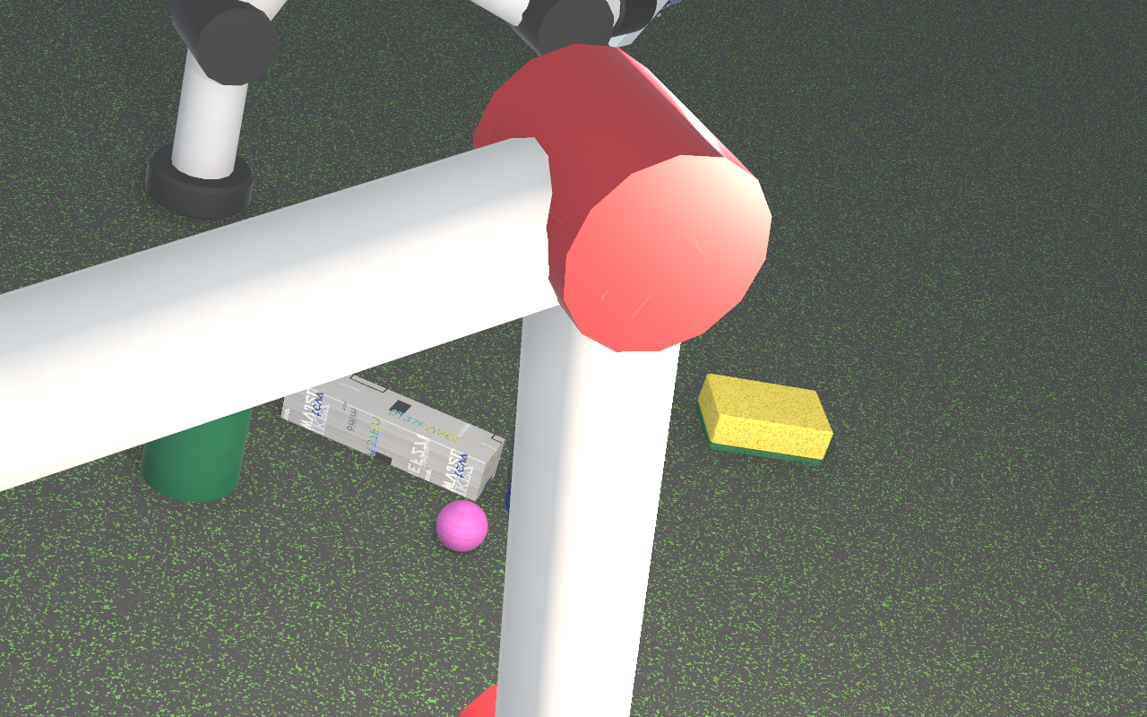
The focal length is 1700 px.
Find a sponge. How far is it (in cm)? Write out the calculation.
Pixel: (763, 419)
Edges: (697, 409), (832, 431)
Size in pixels = √((832 - 697)² + (431 - 409)²) = 137 px
Real size ≈ 12.4 cm
Distance from the camera = focal length × real size / size in pixels = 1700 × 12.4 / 137 = 153.9 cm
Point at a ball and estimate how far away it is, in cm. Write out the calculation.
Pixel: (461, 525)
Edges: (436, 526), (487, 526)
Size in pixels = 487 - 436 = 51 px
Real size ≈ 3.8 cm
Distance from the camera = focal length × real size / size in pixels = 1700 × 3.8 / 51 = 126.7 cm
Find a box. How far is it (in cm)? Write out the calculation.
Pixel: (399, 433)
Edges: (379, 460), (406, 397)
Size in pixels = √((406 - 379)² + (460 - 397)²) = 69 px
Real size ≈ 5.7 cm
Distance from the camera = focal length × real size / size in pixels = 1700 × 5.7 / 69 = 140.4 cm
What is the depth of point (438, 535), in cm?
130.7
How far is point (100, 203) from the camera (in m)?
1.629
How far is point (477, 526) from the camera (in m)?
1.298
